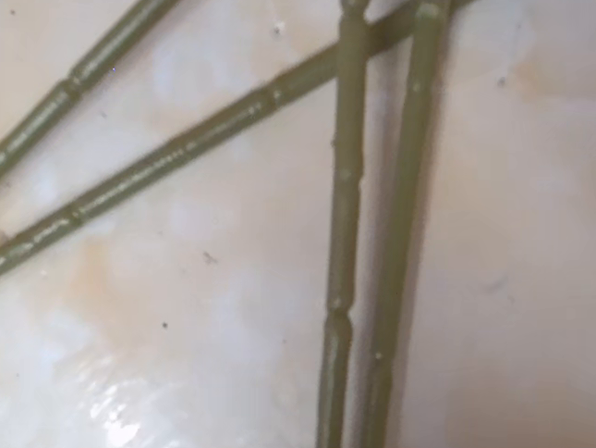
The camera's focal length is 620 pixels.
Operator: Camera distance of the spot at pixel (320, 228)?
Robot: I'd estimate 3.9 in.
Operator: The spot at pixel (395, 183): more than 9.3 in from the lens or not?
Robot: no
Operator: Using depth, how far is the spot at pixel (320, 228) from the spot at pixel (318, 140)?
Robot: Straight line: 0.5 in.
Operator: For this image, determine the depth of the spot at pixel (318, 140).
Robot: The camera is 3.9 in from the spot at pixel (318, 140).
